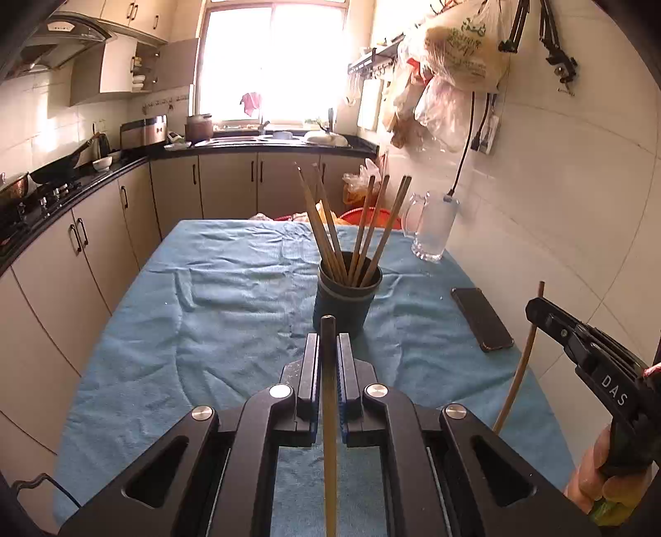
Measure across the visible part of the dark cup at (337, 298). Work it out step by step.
Real size ≈ 7.2 cm
Opposite edges: (316, 296), (371, 303)
Apparent size = √((371 - 316)² + (303 - 296)²) = 55 px
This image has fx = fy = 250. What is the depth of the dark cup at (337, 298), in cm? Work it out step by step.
Depth = focal length × real size / apparent size = 250 × 7.2 / 55 = 32.7 cm
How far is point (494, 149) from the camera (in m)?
0.531
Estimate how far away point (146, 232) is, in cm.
130.4
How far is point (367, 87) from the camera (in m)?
1.400
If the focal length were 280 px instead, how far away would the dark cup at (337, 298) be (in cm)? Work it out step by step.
Depth = focal length × real size / apparent size = 280 × 7.2 / 55 = 36.7 cm
